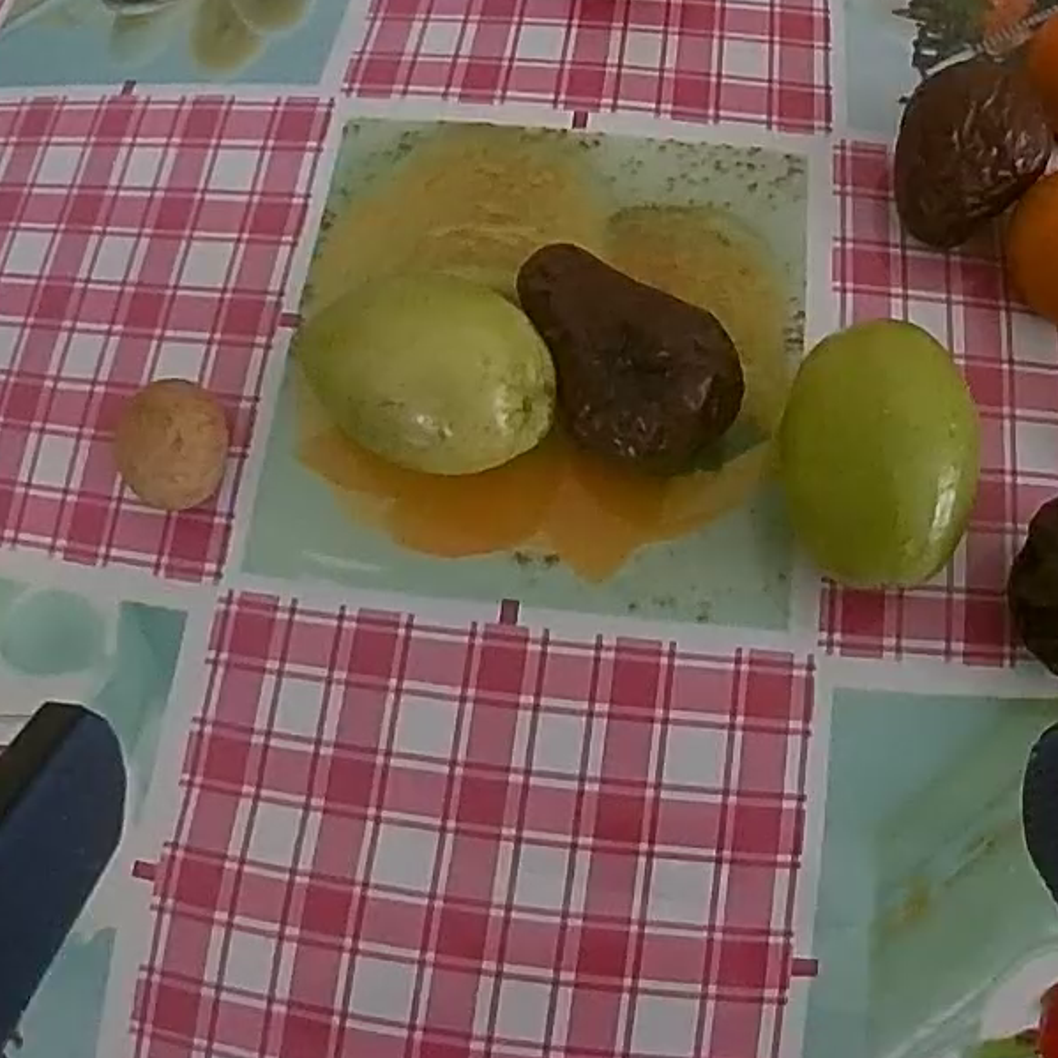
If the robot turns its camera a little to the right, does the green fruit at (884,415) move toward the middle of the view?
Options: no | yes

yes

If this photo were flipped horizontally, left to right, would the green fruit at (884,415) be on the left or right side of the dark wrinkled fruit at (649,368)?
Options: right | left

left

